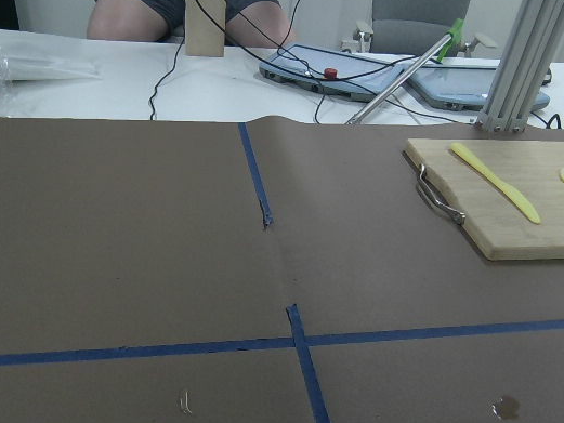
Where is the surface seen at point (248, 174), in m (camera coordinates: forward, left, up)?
(0.595, 0.040, 0.043)

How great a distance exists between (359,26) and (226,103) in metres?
1.484

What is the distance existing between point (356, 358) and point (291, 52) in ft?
3.248

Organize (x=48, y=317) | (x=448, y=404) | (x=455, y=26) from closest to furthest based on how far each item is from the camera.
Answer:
(x=448, y=404), (x=48, y=317), (x=455, y=26)

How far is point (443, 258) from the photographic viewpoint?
0.502 meters

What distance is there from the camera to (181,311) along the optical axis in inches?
15.91

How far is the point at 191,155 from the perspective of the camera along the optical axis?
0.619m

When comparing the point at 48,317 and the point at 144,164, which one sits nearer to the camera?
the point at 48,317

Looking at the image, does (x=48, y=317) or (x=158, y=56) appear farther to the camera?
(x=158, y=56)

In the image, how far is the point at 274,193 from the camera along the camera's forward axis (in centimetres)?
56.7

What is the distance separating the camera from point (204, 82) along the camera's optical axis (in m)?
1.103

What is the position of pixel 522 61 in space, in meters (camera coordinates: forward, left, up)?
(0.706, -0.330, 0.207)

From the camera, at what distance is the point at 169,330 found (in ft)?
1.268

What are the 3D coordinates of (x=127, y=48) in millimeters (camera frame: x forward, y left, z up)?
(1235, 378, 399)

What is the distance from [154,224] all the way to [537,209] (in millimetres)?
417

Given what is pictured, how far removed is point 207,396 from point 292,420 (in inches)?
2.38

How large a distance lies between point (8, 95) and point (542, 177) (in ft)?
2.883

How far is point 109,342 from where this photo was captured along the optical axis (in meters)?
0.370

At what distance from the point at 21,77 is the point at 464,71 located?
101.1 centimetres

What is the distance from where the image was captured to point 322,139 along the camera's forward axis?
695 mm

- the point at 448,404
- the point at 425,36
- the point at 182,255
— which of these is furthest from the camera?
the point at 425,36

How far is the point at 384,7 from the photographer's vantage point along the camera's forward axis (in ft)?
7.529
